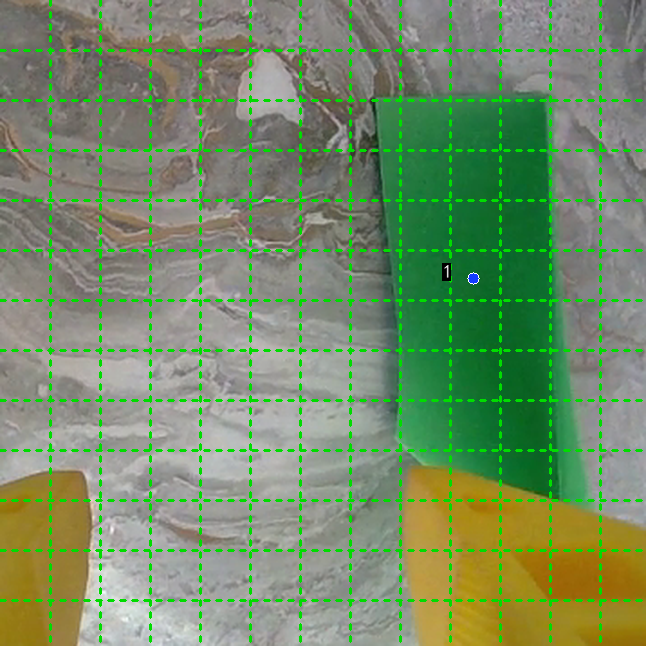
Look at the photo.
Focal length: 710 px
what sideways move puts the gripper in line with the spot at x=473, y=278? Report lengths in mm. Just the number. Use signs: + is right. +68
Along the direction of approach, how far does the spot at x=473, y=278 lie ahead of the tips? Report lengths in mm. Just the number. 114
